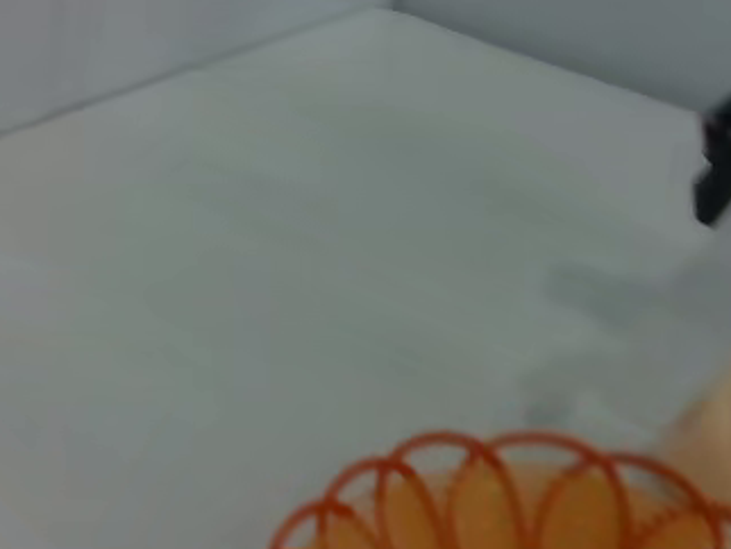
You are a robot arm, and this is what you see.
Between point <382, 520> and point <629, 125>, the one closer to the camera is point <382, 520>.
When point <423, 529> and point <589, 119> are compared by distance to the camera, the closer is point <423, 529>.
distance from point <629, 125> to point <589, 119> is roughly 2.4cm
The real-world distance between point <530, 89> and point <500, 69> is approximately 3.4cm.
